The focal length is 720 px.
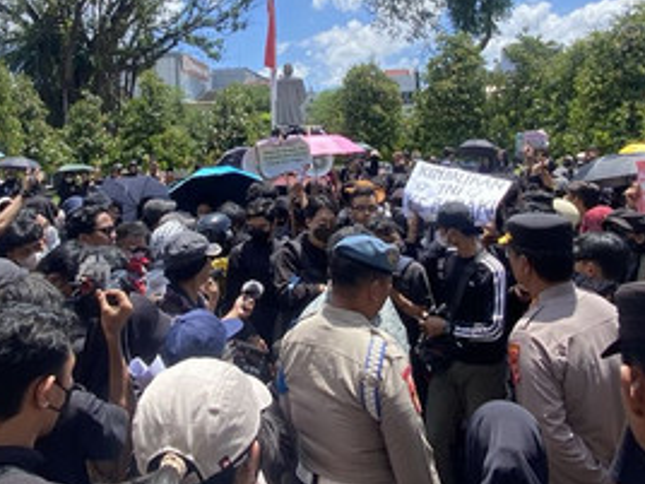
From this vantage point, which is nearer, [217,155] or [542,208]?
[542,208]

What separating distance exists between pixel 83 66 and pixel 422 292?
89.1ft

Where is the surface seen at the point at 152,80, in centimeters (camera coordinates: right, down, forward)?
(-473, -451, 1939)

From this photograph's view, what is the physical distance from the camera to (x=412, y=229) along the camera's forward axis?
7687 mm

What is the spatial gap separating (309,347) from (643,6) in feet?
50.6

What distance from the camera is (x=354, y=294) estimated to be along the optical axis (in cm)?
302

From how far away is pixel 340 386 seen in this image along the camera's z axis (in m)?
2.81

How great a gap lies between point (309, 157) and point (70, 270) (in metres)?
5.46

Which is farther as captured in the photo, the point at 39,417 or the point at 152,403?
the point at 39,417

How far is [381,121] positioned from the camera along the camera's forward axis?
890 inches

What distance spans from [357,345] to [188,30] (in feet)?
92.3

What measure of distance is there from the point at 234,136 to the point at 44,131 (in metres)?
5.77

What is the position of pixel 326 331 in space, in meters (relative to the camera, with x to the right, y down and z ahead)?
(0.01, 0.33, 2.90)

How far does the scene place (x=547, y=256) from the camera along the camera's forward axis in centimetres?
326

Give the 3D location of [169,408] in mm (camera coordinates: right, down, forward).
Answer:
(-337, 352, 1652)

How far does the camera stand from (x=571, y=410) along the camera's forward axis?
3082mm

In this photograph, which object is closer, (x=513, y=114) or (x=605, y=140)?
(x=605, y=140)

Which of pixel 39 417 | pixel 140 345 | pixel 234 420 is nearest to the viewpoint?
pixel 234 420

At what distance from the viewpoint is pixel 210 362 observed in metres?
1.76

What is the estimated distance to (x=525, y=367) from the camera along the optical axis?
3095 millimetres

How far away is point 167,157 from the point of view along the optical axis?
18936 mm

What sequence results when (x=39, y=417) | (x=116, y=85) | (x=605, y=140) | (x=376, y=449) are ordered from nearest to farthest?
(x=39, y=417) < (x=376, y=449) < (x=605, y=140) < (x=116, y=85)

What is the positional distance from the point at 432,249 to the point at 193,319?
2.55 m
